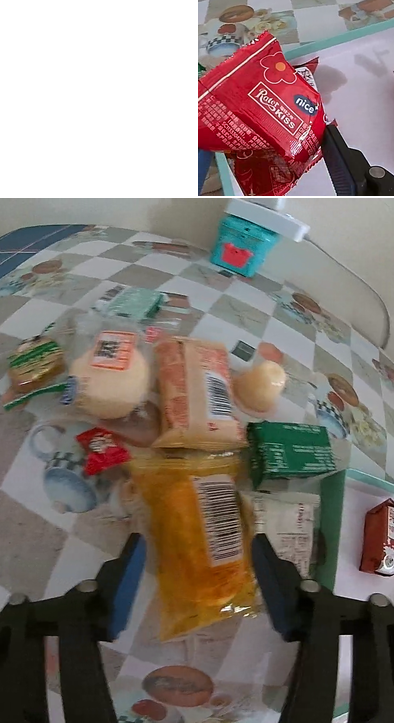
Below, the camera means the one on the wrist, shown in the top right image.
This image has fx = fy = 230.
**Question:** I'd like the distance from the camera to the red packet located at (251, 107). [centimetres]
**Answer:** 9.4 centimetres.

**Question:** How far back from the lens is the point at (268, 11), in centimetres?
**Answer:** 30.3 centimetres.

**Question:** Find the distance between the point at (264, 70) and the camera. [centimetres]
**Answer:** 10.2 centimetres.

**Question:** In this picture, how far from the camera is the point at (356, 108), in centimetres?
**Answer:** 22.8 centimetres.

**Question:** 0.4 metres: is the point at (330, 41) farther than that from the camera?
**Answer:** No.

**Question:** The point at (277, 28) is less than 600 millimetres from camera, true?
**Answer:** Yes.

